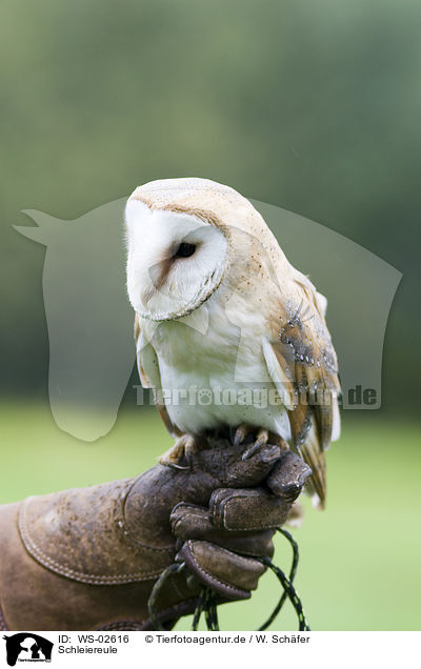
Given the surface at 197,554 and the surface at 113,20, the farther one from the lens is the surface at 113,20.
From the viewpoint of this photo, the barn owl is 97.6 centimetres away.
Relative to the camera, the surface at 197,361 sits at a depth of 99.9 centimetres.
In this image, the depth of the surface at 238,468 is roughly 97.5 centimetres.
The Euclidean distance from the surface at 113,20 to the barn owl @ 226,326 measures 61.0 centimetres.
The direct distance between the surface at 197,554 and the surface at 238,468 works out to 8.1 centimetres.
